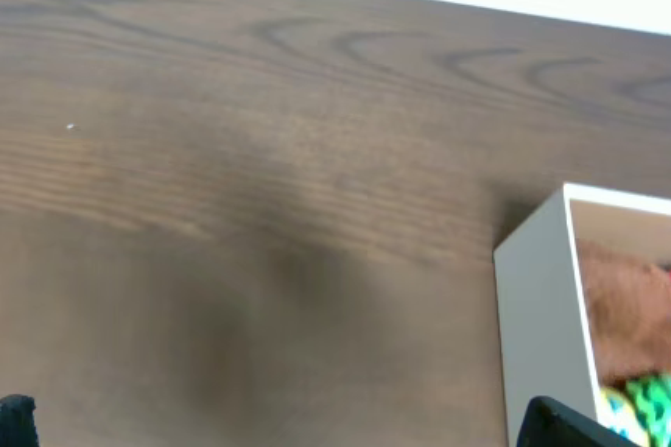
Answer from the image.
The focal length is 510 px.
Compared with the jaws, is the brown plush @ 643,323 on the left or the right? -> Right
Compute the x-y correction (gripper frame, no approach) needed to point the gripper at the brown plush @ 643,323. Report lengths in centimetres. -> Right: 23.3 cm; down: 10.9 cm
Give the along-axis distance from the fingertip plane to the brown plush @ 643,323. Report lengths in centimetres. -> 19.0 cm
